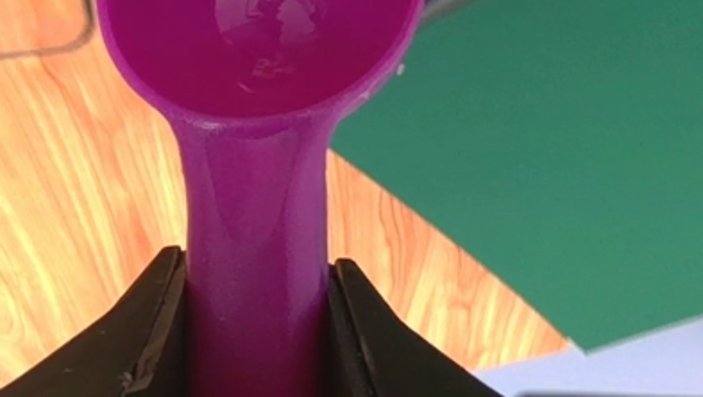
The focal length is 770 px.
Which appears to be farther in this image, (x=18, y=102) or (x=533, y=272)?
(x=533, y=272)

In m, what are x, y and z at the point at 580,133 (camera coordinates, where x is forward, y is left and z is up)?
(0.320, -0.091, 0.027)

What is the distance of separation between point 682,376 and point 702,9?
0.450 meters

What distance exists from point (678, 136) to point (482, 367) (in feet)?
0.935

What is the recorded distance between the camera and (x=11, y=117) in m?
0.272

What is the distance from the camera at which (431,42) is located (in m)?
0.274

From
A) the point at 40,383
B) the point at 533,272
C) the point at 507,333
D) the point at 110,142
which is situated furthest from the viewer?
the point at 507,333

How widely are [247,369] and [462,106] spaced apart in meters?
0.213

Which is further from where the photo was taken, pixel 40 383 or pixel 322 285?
pixel 322 285

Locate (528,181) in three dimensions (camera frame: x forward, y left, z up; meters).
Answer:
(0.349, -0.077, 0.008)

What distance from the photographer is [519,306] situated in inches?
19.65

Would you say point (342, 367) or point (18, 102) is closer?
point (342, 367)

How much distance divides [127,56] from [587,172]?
0.280 metres

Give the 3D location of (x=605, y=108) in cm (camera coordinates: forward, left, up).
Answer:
(30.7, -9.7, 3.5)

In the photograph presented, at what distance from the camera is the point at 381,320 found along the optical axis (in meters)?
0.104

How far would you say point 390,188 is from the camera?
0.350 meters

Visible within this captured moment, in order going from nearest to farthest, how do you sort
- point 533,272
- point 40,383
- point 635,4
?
1. point 40,383
2. point 635,4
3. point 533,272

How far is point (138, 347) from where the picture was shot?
0.092 meters

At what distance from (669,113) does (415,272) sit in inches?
6.66

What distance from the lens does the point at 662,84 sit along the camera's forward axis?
0.969 feet

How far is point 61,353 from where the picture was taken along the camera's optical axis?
0.295ft

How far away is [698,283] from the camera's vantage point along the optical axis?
431 mm

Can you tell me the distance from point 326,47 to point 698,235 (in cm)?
33.7
